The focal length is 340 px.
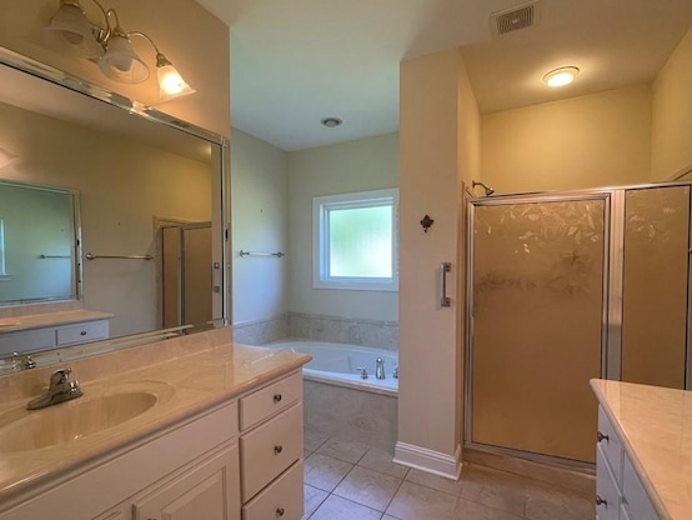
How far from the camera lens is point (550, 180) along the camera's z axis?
2647 millimetres

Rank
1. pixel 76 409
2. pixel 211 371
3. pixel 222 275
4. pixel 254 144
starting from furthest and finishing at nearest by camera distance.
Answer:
pixel 254 144 → pixel 222 275 → pixel 211 371 → pixel 76 409

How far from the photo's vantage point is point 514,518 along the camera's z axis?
1.66 metres

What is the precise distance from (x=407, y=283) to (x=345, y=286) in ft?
4.77

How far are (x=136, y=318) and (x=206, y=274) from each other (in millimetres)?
397

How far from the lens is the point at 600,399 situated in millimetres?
1075

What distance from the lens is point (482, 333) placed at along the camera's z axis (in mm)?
2192

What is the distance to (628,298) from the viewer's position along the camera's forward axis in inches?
75.7

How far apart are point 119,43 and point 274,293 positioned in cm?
256

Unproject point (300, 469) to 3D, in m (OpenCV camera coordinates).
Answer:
(-0.21, 0.95, 1.49)

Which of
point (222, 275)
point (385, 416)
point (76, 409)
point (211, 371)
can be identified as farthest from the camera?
point (385, 416)

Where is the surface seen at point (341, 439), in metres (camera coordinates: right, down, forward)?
(-0.04, 1.29, 2.39)

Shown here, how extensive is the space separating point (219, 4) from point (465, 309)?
2138 millimetres

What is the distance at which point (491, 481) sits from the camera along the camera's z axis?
195 cm

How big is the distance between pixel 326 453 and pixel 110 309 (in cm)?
163

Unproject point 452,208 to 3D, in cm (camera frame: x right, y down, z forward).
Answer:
(60, -29, 194)

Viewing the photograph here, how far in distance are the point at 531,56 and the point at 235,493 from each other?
2.66 meters

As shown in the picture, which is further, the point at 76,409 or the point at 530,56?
the point at 530,56

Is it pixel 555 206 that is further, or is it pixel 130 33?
pixel 555 206

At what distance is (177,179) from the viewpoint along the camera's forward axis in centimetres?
161

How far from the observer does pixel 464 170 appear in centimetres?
215

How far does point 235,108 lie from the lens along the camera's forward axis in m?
2.71

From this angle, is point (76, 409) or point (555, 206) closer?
point (76, 409)
